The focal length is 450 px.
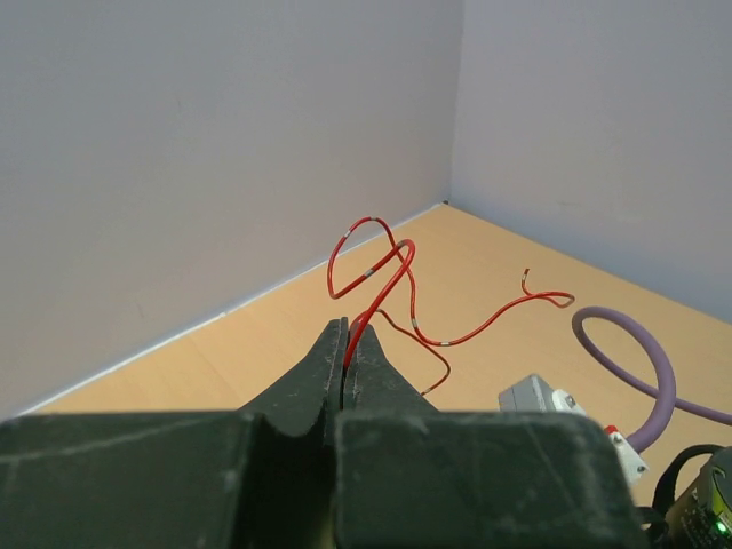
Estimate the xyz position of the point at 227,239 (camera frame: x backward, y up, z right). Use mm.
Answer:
(-676, 63, -215)

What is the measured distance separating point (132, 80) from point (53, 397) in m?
0.42

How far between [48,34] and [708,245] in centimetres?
86.6

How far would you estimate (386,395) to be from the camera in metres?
0.09

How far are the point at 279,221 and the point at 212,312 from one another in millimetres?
182

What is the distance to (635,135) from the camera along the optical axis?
26.24 inches

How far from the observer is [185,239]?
0.63 meters

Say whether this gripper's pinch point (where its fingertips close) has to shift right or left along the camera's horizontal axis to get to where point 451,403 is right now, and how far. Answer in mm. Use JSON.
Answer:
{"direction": "right", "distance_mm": 110}

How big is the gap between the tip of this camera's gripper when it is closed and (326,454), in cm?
9.5

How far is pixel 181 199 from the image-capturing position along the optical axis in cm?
60.0

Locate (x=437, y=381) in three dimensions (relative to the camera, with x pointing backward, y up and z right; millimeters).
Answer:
(-595, -134, 91)

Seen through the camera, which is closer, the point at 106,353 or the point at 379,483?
the point at 379,483

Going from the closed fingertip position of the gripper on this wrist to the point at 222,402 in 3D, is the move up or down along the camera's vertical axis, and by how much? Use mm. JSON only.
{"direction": "down", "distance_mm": 141}

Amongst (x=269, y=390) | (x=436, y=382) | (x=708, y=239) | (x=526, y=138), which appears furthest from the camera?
(x=526, y=138)

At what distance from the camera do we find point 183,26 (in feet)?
1.67

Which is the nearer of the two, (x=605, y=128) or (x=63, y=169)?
(x=63, y=169)

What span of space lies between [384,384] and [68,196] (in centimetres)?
55.7

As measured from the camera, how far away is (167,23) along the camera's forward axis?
1.625 feet

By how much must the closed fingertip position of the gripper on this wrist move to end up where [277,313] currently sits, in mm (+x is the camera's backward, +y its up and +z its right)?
(-568, -37, -141)

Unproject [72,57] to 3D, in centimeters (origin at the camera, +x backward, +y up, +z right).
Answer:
(-45.4, 22.9, -30.4)

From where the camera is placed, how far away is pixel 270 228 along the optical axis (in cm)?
72.0

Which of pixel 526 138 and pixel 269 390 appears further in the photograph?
pixel 526 138

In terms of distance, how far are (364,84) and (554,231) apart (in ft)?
1.43

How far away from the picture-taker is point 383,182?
84.6 centimetres

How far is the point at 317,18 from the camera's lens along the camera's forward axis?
0.61 m

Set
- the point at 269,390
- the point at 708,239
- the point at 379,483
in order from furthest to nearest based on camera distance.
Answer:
the point at 708,239
the point at 269,390
the point at 379,483

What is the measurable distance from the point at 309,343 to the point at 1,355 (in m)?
0.38
